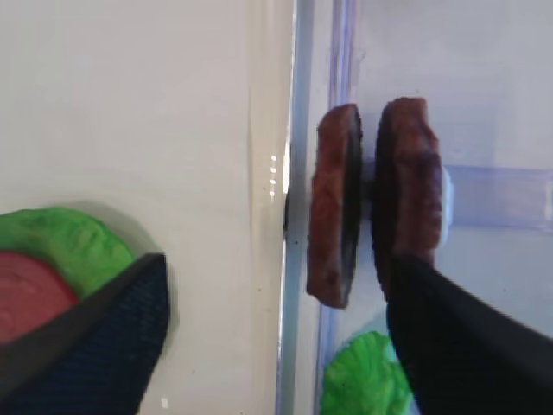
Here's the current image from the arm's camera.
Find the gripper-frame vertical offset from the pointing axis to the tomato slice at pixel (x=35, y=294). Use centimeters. down by 6.8 cm
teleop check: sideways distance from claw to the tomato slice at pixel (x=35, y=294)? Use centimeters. left by 13.1 cm
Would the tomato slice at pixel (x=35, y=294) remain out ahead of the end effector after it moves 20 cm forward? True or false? false
